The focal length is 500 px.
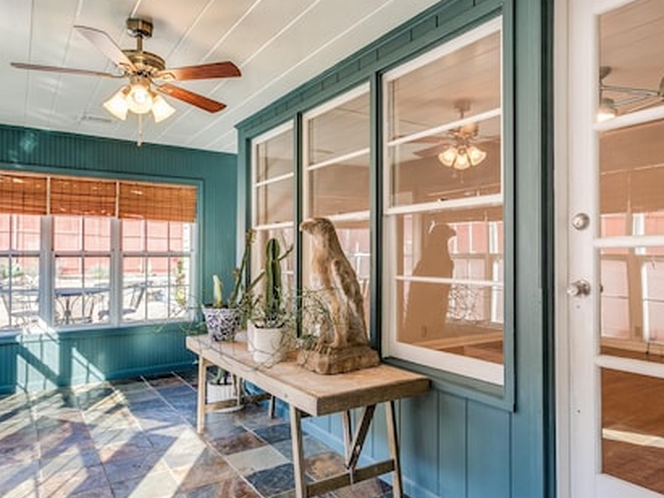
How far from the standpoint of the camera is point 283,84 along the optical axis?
3.65m

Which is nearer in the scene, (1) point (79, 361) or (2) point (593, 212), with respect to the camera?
(2) point (593, 212)

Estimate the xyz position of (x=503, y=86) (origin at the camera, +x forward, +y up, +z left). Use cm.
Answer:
(210, 69, -73)

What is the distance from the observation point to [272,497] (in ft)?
8.82

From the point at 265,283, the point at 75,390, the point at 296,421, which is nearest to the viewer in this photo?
the point at 296,421

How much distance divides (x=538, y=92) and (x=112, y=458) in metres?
3.19

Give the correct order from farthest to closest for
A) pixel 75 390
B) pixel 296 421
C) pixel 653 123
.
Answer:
1. pixel 75 390
2. pixel 296 421
3. pixel 653 123

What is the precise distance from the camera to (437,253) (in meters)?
2.62

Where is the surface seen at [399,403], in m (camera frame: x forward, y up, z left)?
(2.74, -0.84, -0.38)

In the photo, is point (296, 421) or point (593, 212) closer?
point (593, 212)

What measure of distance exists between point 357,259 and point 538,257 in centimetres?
143

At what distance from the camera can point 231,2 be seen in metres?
2.45

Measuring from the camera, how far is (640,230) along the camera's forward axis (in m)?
1.74

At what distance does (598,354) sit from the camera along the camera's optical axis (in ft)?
5.94

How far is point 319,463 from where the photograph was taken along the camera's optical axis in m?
3.10

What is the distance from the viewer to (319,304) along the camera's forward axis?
286 cm

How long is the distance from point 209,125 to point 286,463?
3.07 metres

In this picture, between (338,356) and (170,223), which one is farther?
(170,223)

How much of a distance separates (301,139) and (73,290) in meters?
2.97

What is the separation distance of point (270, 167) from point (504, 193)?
2.67m

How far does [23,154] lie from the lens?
4.92 meters

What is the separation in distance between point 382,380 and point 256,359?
88 centimetres

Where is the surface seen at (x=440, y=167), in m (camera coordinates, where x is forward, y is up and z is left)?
(2.59, 0.42, -0.57)
